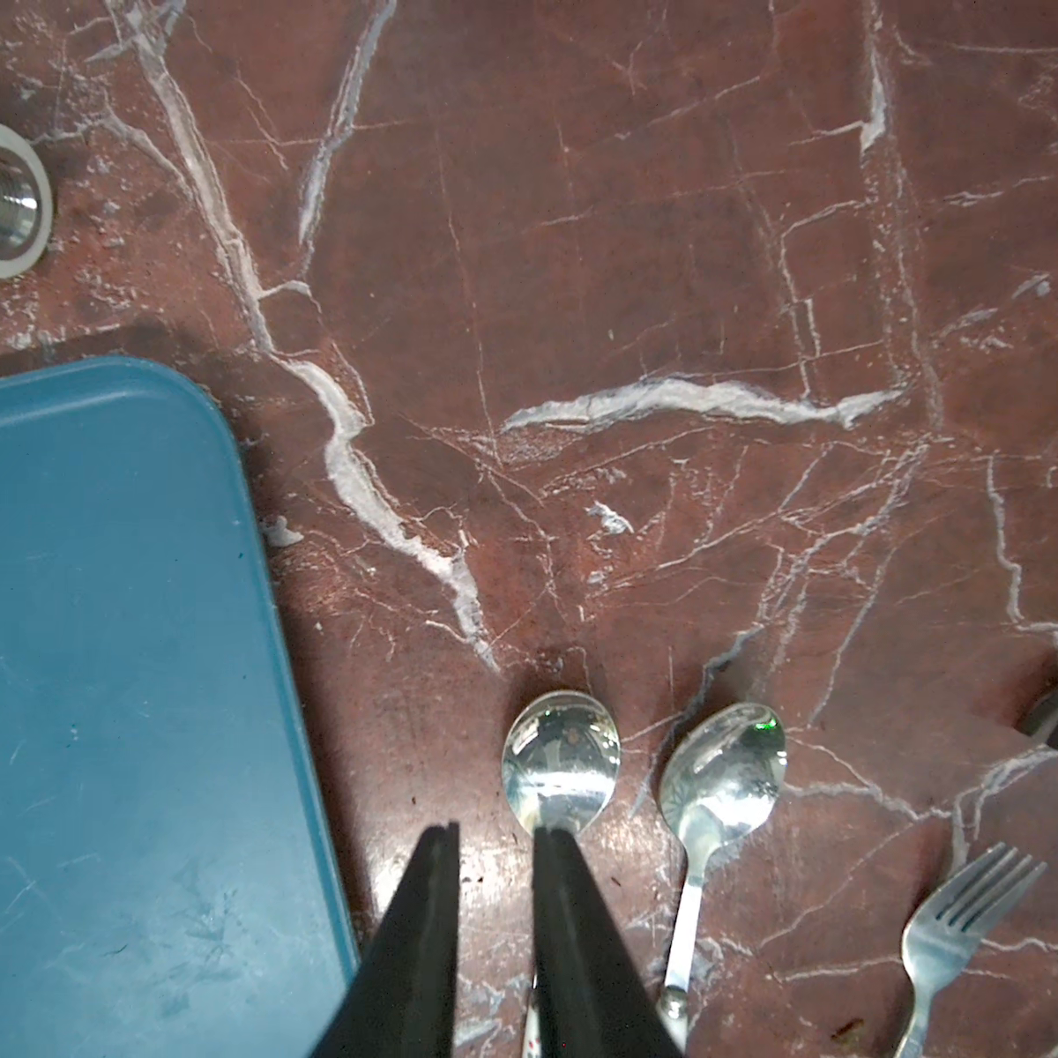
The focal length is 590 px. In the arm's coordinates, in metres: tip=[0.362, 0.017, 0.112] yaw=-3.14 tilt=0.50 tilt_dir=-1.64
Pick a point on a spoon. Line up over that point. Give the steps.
Spoon: at (562, 755)
Spot straight below the gripper: (497, 860)
Error right in the picture ≈ 0.022 m
Error up in the picture ≈ -0.009 m (measured parallel to the ground, though from here the point appears above the landing spot)
Picture right, in the arm's axes = (cos(yaw), sin(yaw)) = (cos(-3.14), sin(-3.14)) = (-1.000, -0.002)
Picture up, in the arm's axes = (-sin(yaw), cos(yaw)) = (0.002, -1.000)
Move = error right · picture right + error up · picture up = 0.022 · (-1.000, -0.002) + (-0.009) · (0.002, -1.000) = (-0.022, 0.009) m
Goal = tip + move = (0.362, 0.017) + (-0.022, 0.009) = (0.340, 0.026) m
Distance to move = √((-0.022)² + 0.009²) = 0.024 m
Lined up before the move (within 0.02 m)? 0.024 ≥ 0.02, so no
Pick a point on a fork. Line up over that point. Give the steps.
Fork: at (949, 923)
Spot straight below the gripper: (497, 860)
Error right in the picture ≈ 0.156 m
Error up in the picture ≈ -0.070 m
Picture right, in the arm's axes = (cos(yaw), sin(yaw)) = (cos(-3.14), sin(-3.14)) = (-1.000, -0.002)
Picture up, in the arm's axes = (-sin(yaw), cos(yaw)) = (0.002, -1.000)
Move = error right · picture right + error up · picture up = 0.156 · (-1.000, -0.002) + (-0.070) · (0.002, -1.000) = (-0.156, 0.070) m
Goal = tip + move = (0.362, 0.017) + (-0.156, 0.070) = (0.206, 0.087) m
Distance to move = √((-0.156)² + 0.070²) = 0.171 m
Lined up before the move (within 0.02 m)? 0.171 ≥ 0.02, so no
